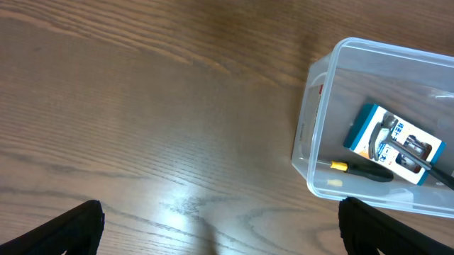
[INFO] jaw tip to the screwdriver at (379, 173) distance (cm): 35.6
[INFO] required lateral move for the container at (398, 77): right
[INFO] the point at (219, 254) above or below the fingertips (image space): below
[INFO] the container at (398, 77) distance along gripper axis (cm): 28.6
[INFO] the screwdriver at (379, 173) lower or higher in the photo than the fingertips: higher
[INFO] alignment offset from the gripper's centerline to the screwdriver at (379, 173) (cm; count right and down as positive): 23.6, 15.1
